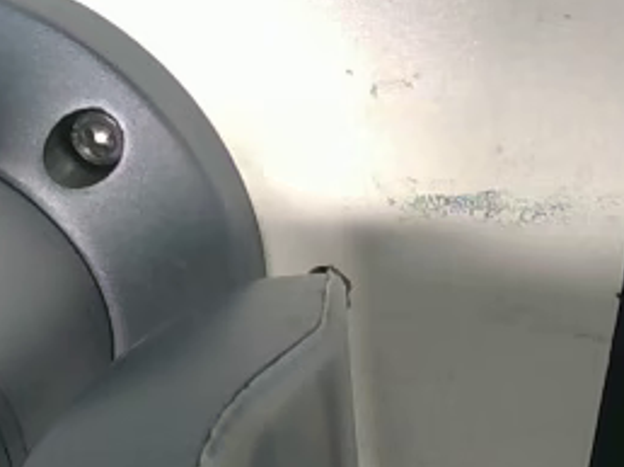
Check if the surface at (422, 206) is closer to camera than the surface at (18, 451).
Nope
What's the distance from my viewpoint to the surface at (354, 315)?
17.8cm
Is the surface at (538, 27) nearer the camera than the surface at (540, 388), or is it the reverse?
The surface at (538, 27)
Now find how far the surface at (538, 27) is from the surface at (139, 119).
6.4cm
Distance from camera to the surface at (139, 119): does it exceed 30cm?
Nope
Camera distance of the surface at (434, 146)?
15.9cm
